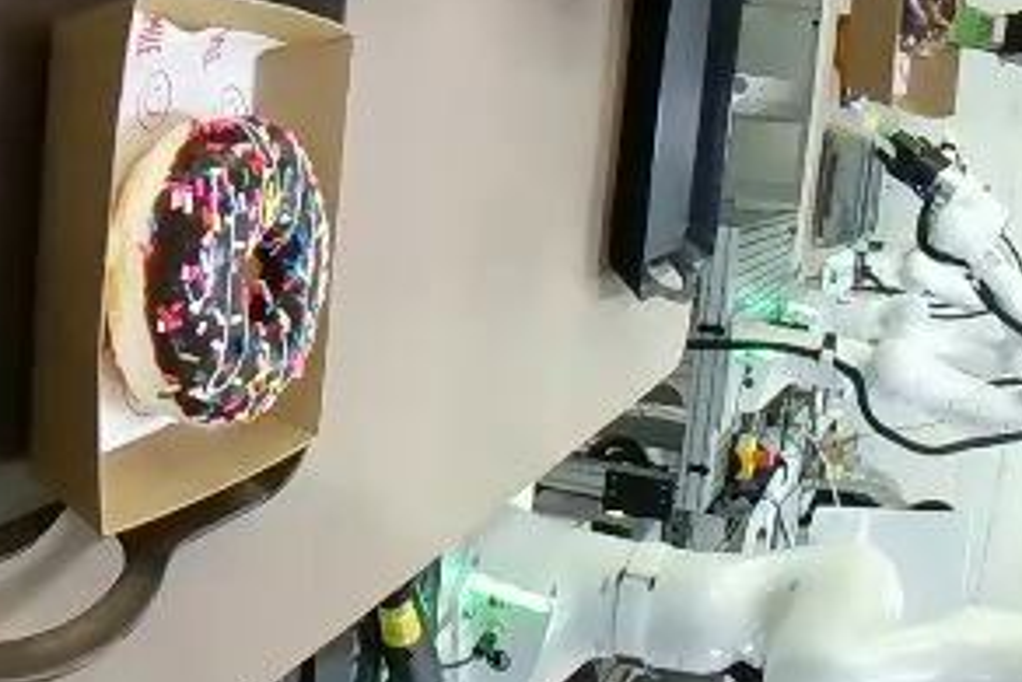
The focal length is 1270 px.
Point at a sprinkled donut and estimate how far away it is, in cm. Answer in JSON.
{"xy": [218, 236], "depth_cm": 34.1}
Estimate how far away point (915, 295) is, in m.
2.999
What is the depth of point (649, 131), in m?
0.888
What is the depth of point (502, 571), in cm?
113.5
